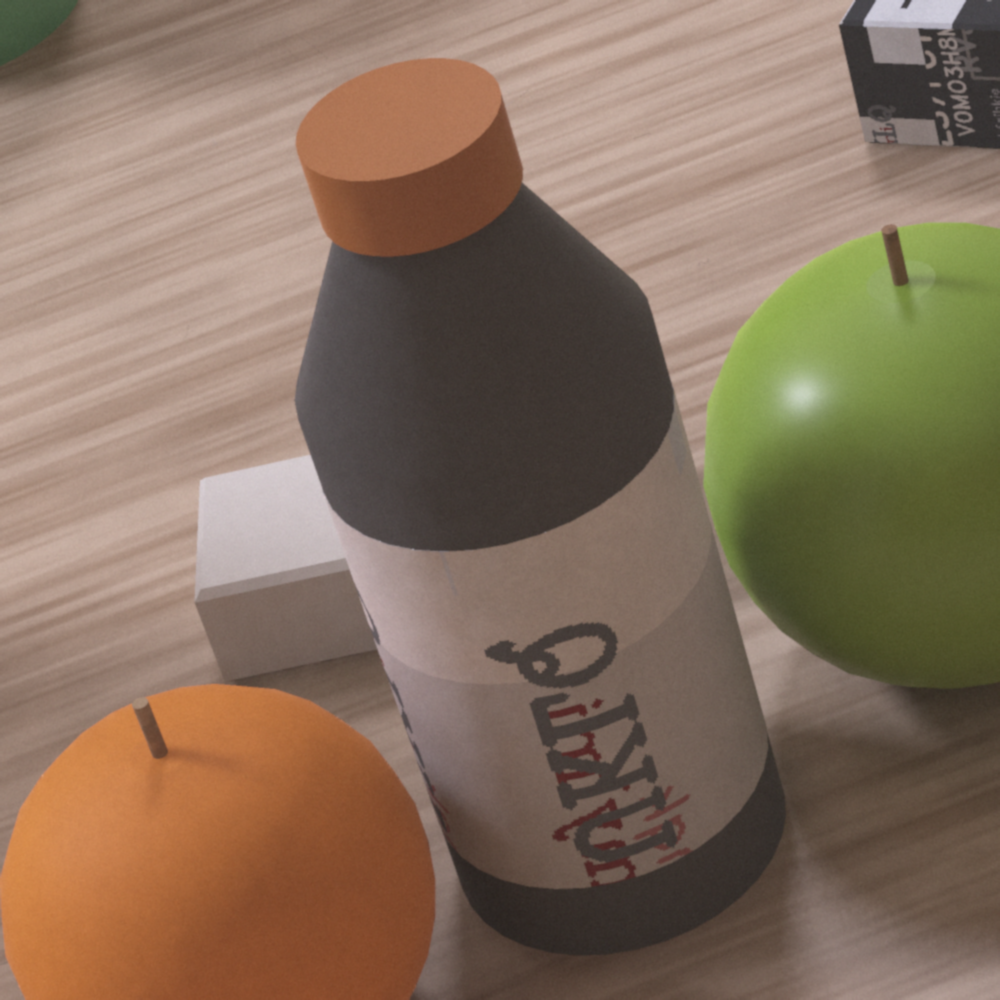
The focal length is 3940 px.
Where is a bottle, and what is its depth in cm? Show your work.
Pixel: (526, 529)
Edges: (346, 559), (690, 451)
Span in pixels = √((690 − 346)² + (559 − 451)²) = 361 px
Real span ≈ 5.4 cm
Distance from the camera = focal length × real span ÷ span in pixels = 3940 × 5.4 ÷ 361 = 58.9 cm
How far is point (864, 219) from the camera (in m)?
0.76
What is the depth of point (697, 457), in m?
0.71
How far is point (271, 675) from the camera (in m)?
0.69
